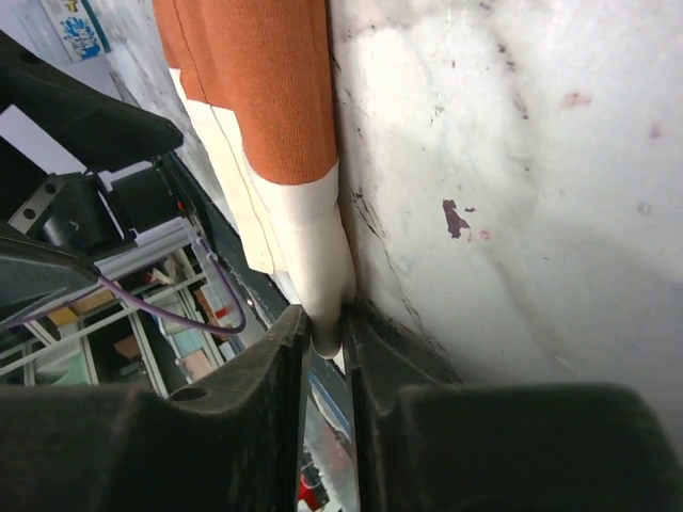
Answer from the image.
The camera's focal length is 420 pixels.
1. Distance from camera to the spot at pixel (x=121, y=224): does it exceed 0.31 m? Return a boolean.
True
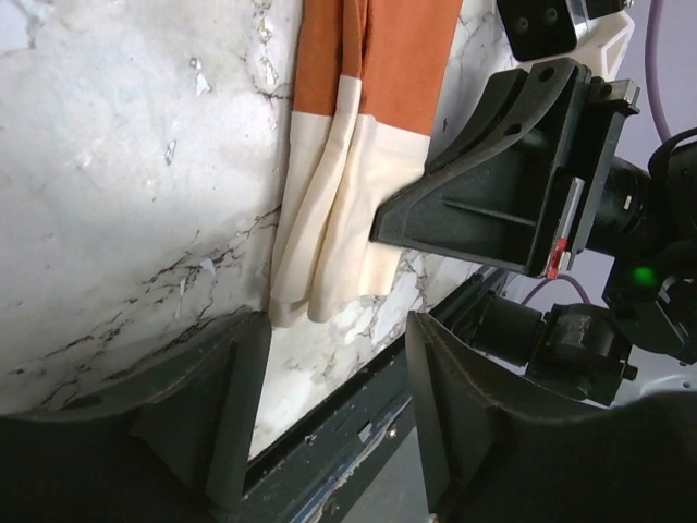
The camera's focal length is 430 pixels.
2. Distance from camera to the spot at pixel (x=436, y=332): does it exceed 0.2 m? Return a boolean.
False
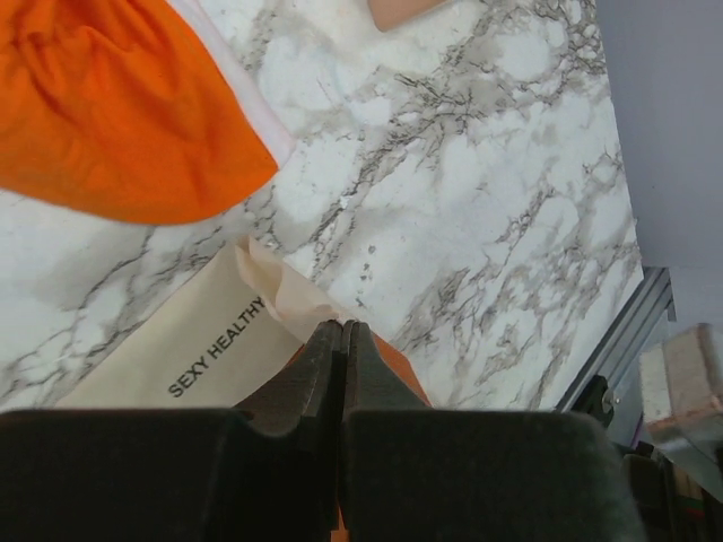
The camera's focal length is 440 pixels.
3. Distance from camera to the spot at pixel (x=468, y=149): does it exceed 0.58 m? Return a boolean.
False
